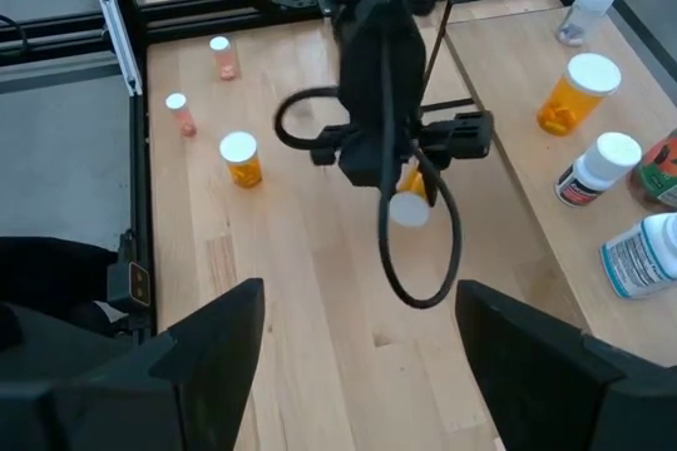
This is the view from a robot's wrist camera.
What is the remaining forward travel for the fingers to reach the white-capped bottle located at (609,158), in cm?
approx. 22.0 cm
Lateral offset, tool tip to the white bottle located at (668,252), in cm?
right: 23.2 cm
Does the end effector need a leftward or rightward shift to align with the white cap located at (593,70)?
right
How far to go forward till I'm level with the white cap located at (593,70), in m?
approx. 0.287 m
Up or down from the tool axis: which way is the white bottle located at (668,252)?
down
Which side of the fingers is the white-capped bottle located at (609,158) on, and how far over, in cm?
right: 20.7 cm
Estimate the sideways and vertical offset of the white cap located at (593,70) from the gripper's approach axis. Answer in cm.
right: 22.0 cm / up: 5.9 cm
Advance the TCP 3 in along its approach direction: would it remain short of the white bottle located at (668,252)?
yes
